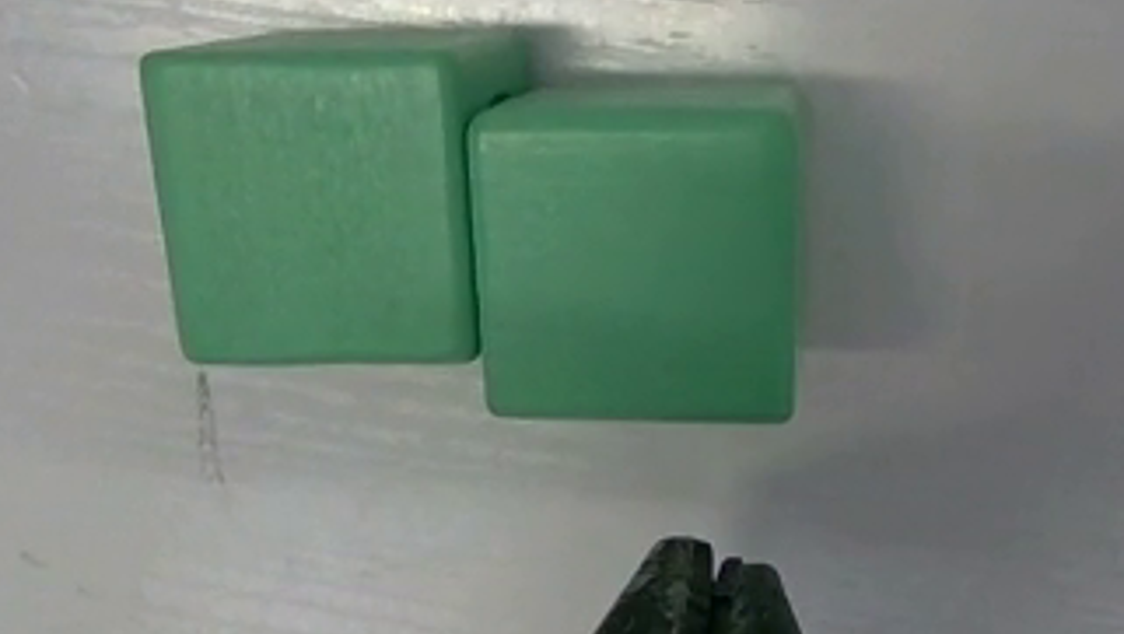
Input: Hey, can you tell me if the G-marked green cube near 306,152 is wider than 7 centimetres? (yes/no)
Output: no
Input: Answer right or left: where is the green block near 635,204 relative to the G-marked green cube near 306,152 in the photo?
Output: right
